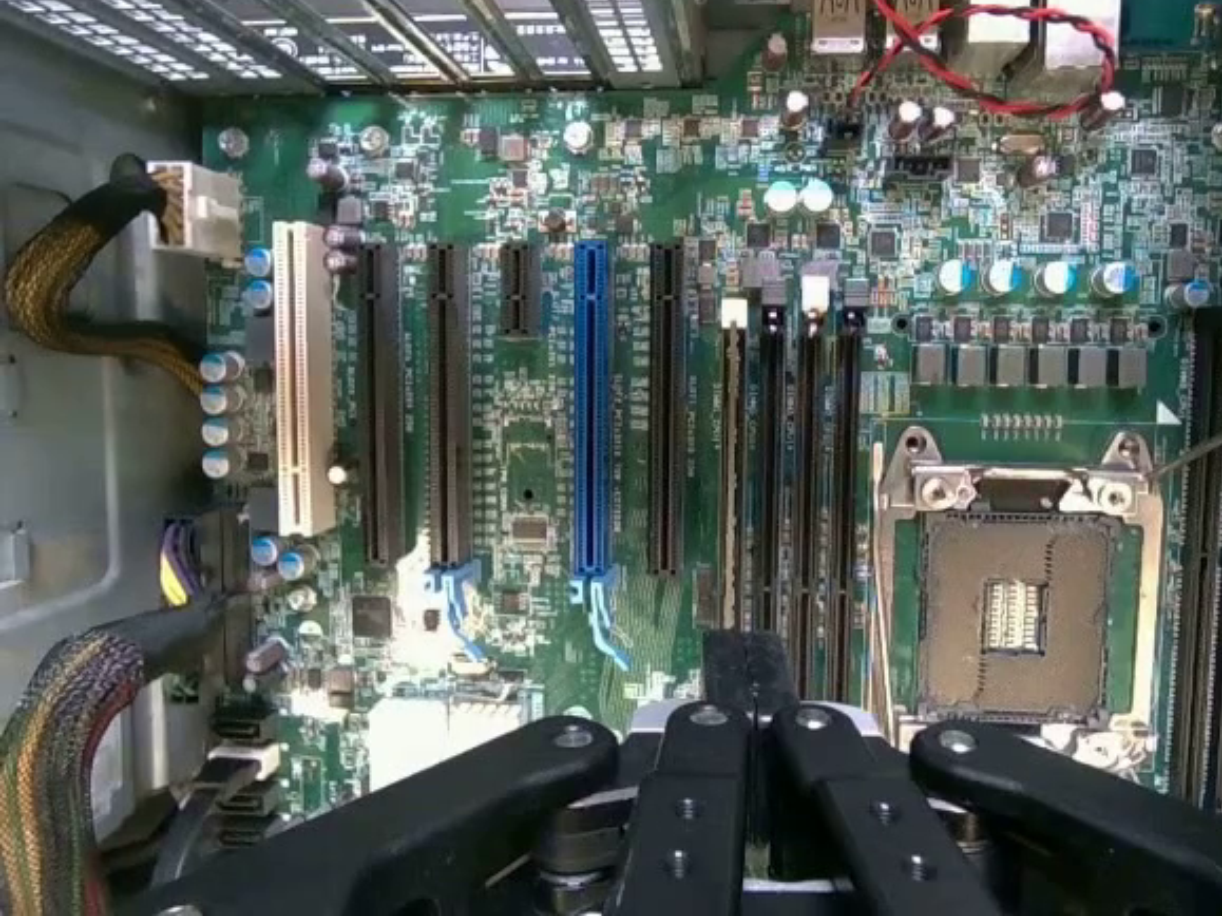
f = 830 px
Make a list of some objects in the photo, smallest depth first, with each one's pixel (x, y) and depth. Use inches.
1. braided cable bundle: [51, 737], 6.4 in
2. braided cable bundle: [41, 279], 6.7 in
3. white power connector: [209, 201], 8.5 in
4. black PCIe slot: [811, 336], 8.7 in
5. white PCI slot: [302, 285], 8.7 in
6. black PCIe slot: [849, 336], 8.7 in
7. blue PCIe slot: [592, 260], 8.7 in
8. black PCIe slot: [771, 338], 8.7 in
9. black RAM slot: [520, 262], 8.7 in
10. black PCIe slot: [667, 412], 8.8 in
11. black PCIe slot: [378, 353], 8.9 in
12. black PCIe slot: [450, 437], 8.9 in
13. black PCIe slot: [733, 562], 8.9 in

